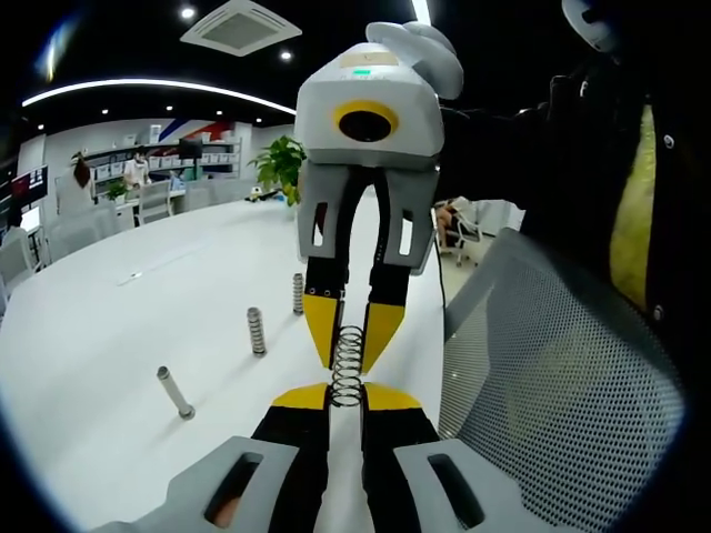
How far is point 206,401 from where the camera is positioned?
16.6cm

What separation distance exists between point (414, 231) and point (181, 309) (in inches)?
13.39

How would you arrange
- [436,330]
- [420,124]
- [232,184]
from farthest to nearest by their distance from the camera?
[232,184] > [436,330] > [420,124]

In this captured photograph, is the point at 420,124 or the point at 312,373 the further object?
the point at 312,373

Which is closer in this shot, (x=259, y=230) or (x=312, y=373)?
(x=312, y=373)

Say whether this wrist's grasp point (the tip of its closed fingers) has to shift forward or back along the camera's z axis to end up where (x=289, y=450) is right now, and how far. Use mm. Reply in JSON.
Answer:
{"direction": "back", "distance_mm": 61}

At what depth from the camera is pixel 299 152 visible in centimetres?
75.7

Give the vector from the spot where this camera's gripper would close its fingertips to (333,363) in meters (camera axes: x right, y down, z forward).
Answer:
(-0.014, -0.003, 0.024)

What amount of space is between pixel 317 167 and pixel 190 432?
0.231 m

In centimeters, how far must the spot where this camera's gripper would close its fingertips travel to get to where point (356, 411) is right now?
9.6

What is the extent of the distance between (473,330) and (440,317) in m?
0.070

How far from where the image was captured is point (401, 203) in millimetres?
130

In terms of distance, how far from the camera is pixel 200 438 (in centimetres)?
13.0

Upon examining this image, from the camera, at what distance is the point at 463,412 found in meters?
0.189

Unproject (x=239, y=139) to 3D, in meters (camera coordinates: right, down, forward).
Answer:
(-3.140, -3.828, 5.273)

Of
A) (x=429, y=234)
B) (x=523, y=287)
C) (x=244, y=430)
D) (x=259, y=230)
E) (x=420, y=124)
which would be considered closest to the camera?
(x=420, y=124)

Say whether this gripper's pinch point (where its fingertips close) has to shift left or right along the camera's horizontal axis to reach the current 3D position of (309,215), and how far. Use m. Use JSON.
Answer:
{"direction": "left", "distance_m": 0.028}

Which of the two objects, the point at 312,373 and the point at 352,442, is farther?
the point at 312,373

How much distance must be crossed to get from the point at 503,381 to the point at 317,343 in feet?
0.577

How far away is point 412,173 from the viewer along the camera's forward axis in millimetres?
127

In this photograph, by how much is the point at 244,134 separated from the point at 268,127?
0.733 m

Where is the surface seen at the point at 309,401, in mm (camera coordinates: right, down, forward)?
(-17, 51, 84)

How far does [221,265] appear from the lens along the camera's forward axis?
43.9cm

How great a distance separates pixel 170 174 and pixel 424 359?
18.177ft

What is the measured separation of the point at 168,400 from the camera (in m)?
0.151

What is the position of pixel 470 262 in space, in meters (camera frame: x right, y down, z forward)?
(1.671, -0.176, 2.984)

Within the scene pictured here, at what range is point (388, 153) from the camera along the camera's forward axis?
0.114m
